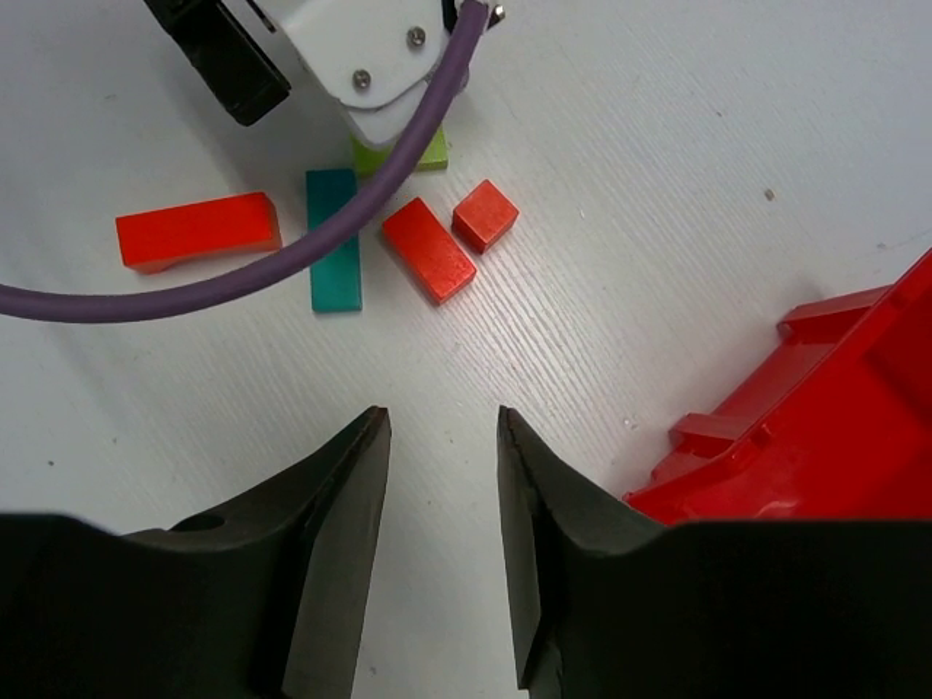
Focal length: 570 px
Which direction, right or left, should a viewer glance to move from the red block at [163, 239] over to the teal bar in this picture?
A. left
B. right
B. right
Which answer, right or left, is the mistaken side of the gripper where the teal bar sits in the camera view?
A. left
B. right
B. right
Would shifting the small red cube at [484, 217] a little to the left in the picture bring it closer to the red block at [163, 239] there?
A. yes
B. no
A. yes
Would rotating the camera to the right push the red plastic bin at [823, 436] further from the centre of view?
A. no
B. yes
A. no
